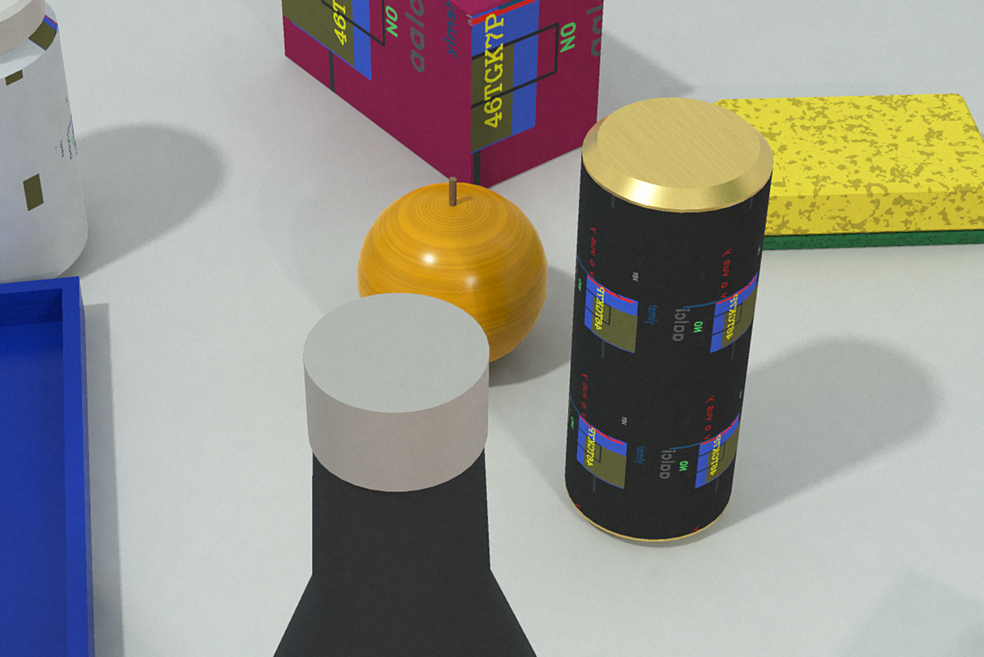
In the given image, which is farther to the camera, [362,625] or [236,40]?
[236,40]

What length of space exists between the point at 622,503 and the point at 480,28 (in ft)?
0.657

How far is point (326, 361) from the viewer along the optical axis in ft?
1.010

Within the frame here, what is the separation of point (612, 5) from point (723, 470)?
0.326m

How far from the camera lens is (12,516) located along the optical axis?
0.600 meters

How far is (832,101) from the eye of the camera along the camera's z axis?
74.6 centimetres

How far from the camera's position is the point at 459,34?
70.1 centimetres

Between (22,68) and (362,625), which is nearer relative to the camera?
(362,625)

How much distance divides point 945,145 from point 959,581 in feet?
0.658

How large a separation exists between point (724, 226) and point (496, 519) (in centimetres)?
13.7

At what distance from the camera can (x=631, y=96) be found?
2.616 ft

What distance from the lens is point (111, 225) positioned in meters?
0.723

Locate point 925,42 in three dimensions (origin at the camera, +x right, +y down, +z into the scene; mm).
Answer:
(188, -124, 834)

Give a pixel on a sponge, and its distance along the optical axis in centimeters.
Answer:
(870,170), 71.0 centimeters

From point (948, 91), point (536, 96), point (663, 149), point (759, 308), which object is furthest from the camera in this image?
point (948, 91)

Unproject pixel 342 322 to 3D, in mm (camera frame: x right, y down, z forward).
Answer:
(-24, -1, 316)

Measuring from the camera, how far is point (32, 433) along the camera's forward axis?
0.629 m

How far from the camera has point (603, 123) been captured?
53.8cm
